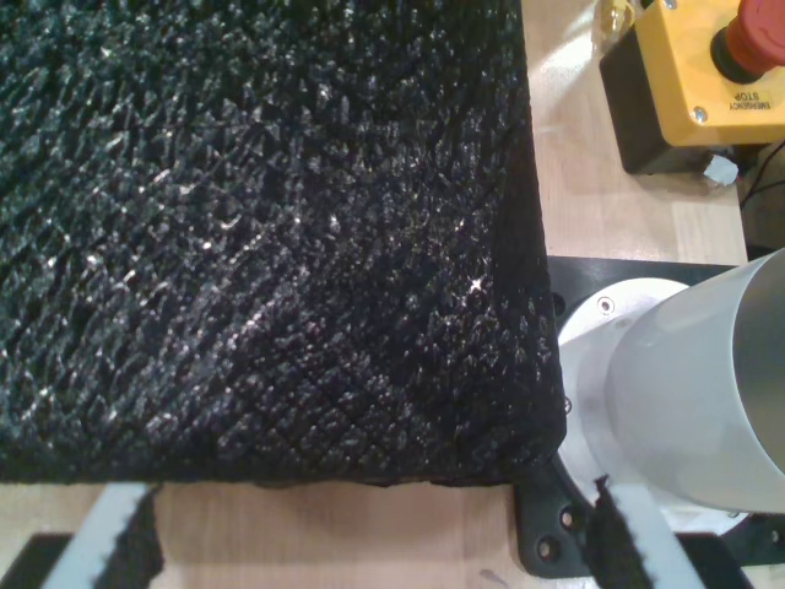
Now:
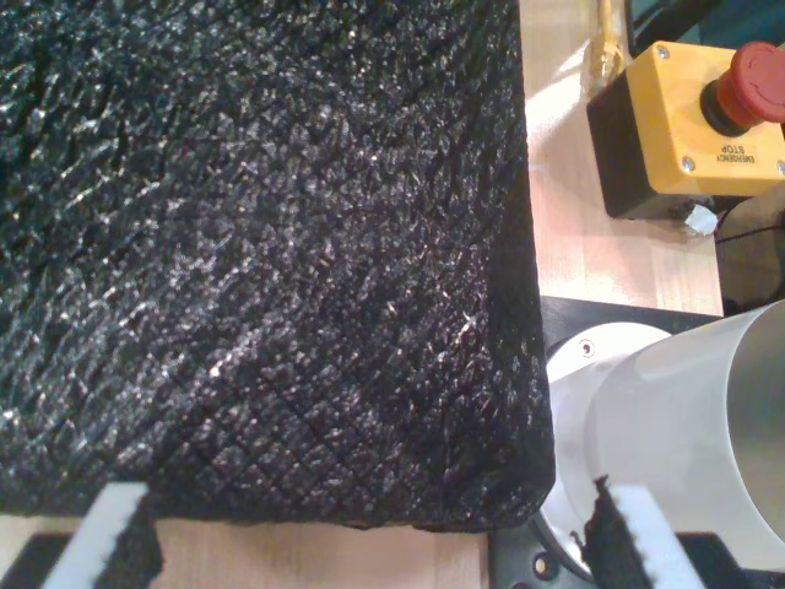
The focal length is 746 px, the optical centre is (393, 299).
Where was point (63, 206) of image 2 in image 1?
[82, 198]
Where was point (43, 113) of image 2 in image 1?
[59, 112]
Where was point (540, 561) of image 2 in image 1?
[566, 514]
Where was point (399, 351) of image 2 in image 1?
[406, 317]
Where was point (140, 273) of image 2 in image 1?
[157, 256]
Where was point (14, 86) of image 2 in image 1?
[30, 88]
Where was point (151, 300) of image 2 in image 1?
[168, 280]
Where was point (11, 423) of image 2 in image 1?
[47, 400]
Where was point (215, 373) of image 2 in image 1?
[231, 346]
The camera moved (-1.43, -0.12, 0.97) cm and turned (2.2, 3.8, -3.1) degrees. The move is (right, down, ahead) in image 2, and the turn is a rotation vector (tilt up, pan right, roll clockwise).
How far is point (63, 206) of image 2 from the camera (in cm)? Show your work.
Match in image 1: (82, 198)
Lens distortion: small
Corrected for the turn = (82, 198) rotated by (-2.2, -3.8, 3.1) degrees = (29, 206)
Shift in x = 29 - 63 = -34 px
Pixels from centre = 29 - 393 = -364 px
Depth = (focal length · move right - pixels from centre · move ahead) / shift = (746 · (-1.43) - (-364) · 0.97) / (-34) = (-1066.78 - (-353.08)) / (-34) = -713.7 / (-34) = 21.0 cm
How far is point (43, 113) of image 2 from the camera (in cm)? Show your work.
Match in image 1: (59, 112)
Lens distortion: small
Corrected for the turn = (59, 112) rotated by (-2.2, -3.8, 3.1) degrees = (11, 117)
Shift in x = 11 - 43 = -32 px
Pixels from centre = 11 - 393 = -382 px
Depth = (focal length · move right - pixels from centre · move ahead) / shift = (746 · (-1.43) - (-382) · 0.97) / (-32) = (-1066.78 - (-370.54)) / (-32) = -696.24 / (-32) = 21.8 cm
